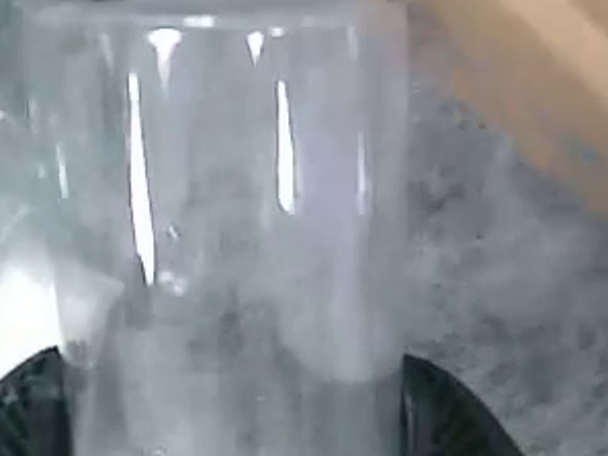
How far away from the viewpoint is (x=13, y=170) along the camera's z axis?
0.505 ft

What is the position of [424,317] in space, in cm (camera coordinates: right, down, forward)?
(2.2, 1.6, 16.7)

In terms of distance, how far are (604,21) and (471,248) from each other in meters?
0.05

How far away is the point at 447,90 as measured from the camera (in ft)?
0.53

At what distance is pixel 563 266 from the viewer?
6.69 inches

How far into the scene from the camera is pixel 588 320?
172 millimetres

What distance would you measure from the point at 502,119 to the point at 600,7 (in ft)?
0.10

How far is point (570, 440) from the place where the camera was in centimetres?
17.3

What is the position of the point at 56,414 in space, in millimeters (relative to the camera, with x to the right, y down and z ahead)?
(-32, 24, 118)

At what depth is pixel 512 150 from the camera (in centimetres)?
16.6

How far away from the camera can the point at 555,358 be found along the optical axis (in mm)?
171

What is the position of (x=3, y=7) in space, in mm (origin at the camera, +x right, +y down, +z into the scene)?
(-50, -36, 151)

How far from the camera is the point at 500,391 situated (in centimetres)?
17.1

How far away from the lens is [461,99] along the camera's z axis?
0.16 meters
